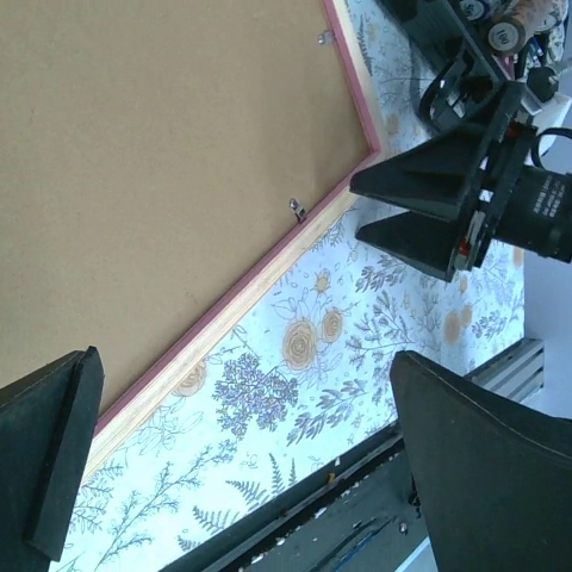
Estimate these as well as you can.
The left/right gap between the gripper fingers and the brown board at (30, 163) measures 10 cm left.
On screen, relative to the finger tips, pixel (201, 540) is lower.
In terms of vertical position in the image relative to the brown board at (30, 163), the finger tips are further down.
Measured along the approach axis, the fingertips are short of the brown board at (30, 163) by 12 cm.
